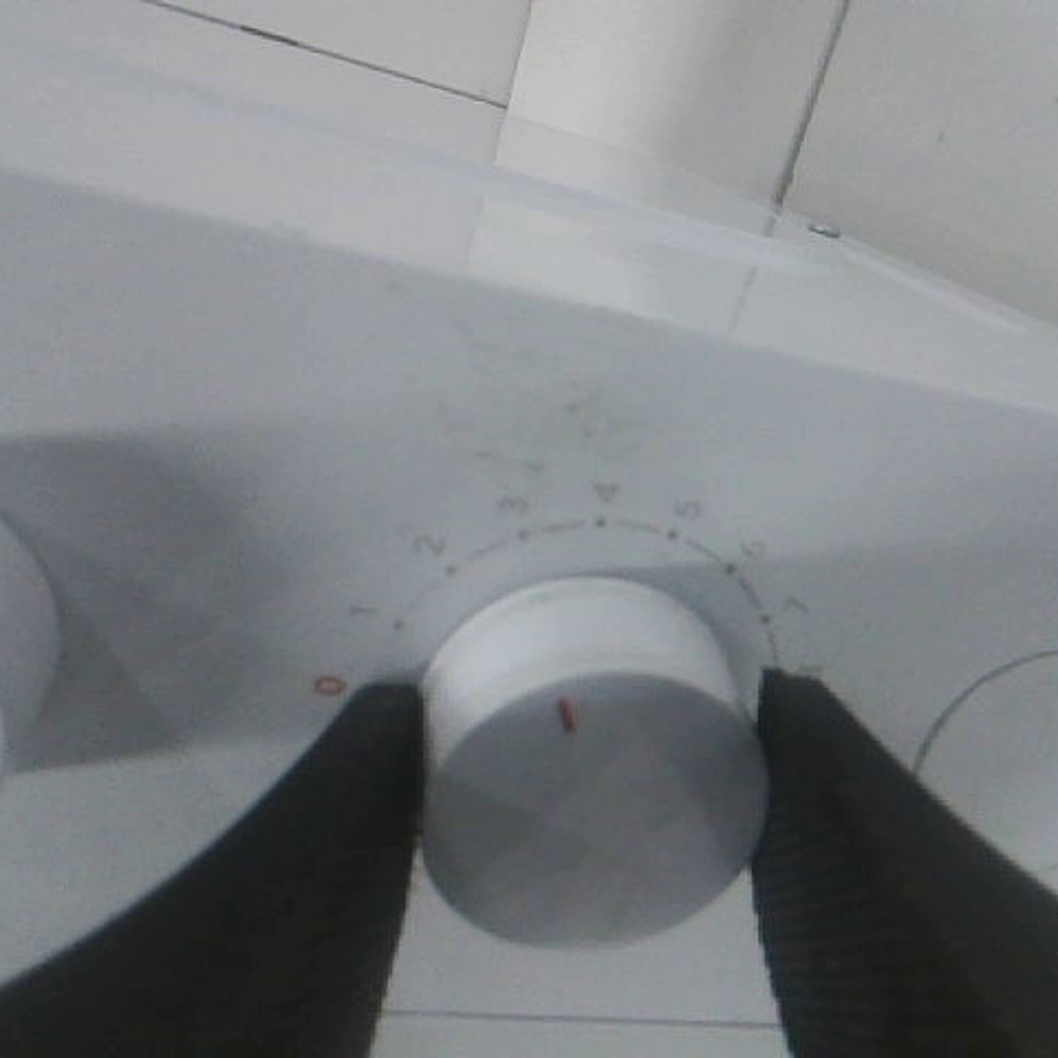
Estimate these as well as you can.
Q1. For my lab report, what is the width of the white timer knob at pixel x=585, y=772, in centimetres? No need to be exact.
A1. Best guess: 3 centimetres.

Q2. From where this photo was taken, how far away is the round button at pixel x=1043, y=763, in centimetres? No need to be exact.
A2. The round button at pixel x=1043, y=763 sits about 14 centimetres away.

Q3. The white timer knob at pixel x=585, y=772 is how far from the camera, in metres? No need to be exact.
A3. 0.11 metres or so.

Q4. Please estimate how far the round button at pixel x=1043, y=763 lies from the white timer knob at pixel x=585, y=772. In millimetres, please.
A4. Looks like 70 millimetres.

